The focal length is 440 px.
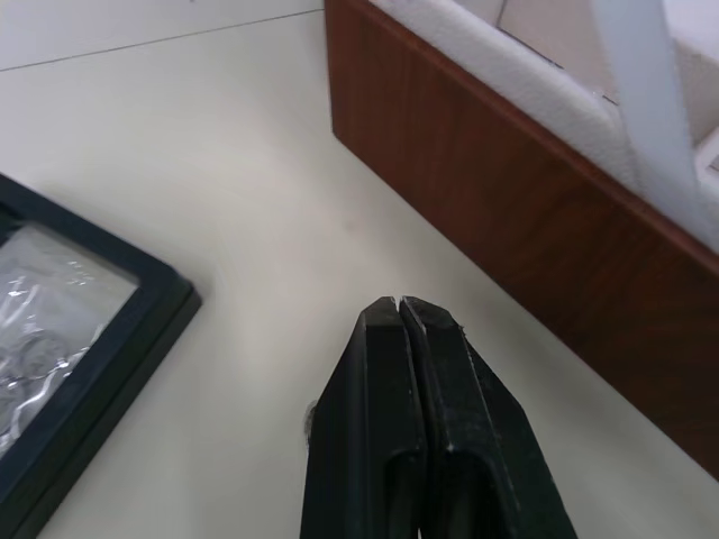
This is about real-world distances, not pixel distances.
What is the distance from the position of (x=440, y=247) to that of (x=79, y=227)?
0.330 feet

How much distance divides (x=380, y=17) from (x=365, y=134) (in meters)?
0.038

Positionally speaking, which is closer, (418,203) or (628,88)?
(628,88)

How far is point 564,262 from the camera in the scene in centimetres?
10.2

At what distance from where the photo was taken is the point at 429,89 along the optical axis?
105mm

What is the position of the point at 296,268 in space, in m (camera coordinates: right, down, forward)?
(-0.018, 0.000, 0.131)

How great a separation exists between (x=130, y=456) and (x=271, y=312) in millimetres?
49

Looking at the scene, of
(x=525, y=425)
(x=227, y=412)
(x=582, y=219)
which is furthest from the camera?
(x=227, y=412)

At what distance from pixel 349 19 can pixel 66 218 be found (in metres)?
0.091

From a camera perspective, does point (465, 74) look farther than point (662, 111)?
Yes

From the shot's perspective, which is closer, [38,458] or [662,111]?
[662,111]

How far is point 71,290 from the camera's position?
12.0 centimetres

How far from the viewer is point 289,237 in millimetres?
136

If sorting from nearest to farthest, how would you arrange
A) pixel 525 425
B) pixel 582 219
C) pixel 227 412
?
1. pixel 525 425
2. pixel 582 219
3. pixel 227 412

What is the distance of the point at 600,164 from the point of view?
0.275ft

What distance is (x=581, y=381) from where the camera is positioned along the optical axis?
0.380 ft

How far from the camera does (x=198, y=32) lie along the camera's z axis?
180 mm

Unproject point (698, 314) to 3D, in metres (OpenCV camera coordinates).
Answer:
(0.063, 0.009, 0.082)

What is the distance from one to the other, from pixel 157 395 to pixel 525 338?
0.325 ft

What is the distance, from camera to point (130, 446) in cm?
11.0

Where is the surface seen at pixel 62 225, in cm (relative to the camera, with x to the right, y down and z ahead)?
(-7.8, -1.2, 11.7)

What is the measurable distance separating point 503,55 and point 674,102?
33mm

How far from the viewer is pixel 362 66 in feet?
0.392
